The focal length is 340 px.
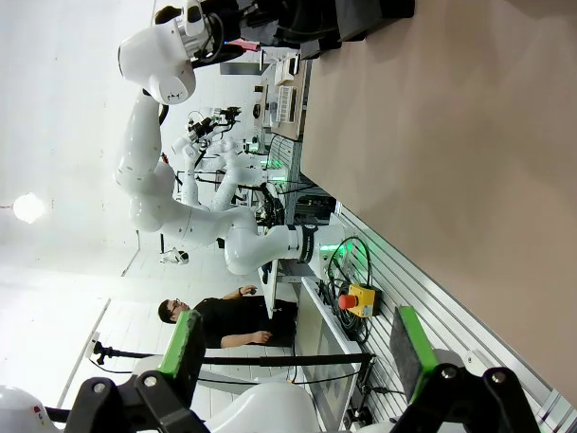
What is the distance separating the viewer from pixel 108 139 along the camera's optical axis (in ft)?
14.735

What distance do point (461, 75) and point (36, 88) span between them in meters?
5.710

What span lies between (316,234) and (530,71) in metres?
0.871

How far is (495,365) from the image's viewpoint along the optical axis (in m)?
0.434

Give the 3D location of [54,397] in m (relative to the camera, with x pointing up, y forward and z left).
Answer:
(-1.492, 2.078, 1.939)

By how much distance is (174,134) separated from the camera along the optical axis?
477.3 cm

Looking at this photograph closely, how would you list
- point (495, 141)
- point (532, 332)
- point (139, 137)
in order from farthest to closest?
point (139, 137)
point (495, 141)
point (532, 332)

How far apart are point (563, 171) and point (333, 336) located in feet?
2.921

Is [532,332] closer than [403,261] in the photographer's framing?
Yes

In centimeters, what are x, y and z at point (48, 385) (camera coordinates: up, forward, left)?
(-144.1, 217.1, 206.0)

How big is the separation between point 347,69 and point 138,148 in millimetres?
541

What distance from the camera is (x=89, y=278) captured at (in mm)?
3850

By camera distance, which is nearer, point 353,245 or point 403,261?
point 403,261

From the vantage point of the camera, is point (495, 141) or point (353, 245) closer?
point (495, 141)

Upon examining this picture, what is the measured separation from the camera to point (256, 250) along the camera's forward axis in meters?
1.033

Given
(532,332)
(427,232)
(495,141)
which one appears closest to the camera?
(532,332)

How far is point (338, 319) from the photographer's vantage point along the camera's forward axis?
1043 mm

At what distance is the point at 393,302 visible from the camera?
79.3cm

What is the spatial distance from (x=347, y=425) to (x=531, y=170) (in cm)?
85.8

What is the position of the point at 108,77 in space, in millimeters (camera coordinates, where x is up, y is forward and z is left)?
(2067, 4286, 2645)

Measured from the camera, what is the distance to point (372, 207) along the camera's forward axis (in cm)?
65.4

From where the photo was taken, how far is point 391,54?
1.919 ft

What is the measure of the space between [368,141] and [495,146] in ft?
1.195
